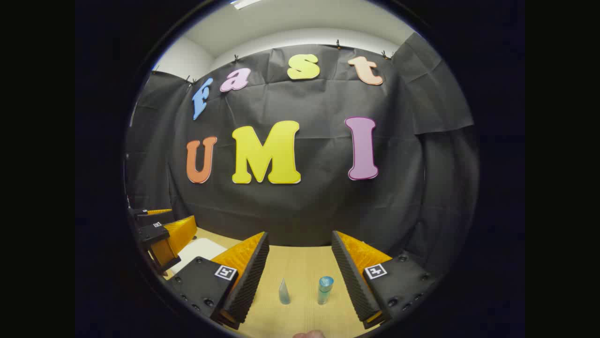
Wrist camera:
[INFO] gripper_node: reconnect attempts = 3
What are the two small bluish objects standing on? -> They are standing on a light wooden surface.
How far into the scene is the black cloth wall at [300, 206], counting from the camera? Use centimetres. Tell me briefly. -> Roughly 71 centimeters.
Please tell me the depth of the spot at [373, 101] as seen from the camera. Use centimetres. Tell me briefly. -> 61 centimeters.
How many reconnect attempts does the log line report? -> 3 attempts
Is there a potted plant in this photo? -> No, there isn't.
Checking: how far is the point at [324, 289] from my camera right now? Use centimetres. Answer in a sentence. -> It's about 30 centimeters away.
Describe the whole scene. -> A round fisheye view shows a light wooden surface with two small bluish objects standing on it, between a pair of black and orange gripper fingers. Behind it hangs a black sheet decorated with large colourful letters. A pale wall and ceiling show above the sheet.
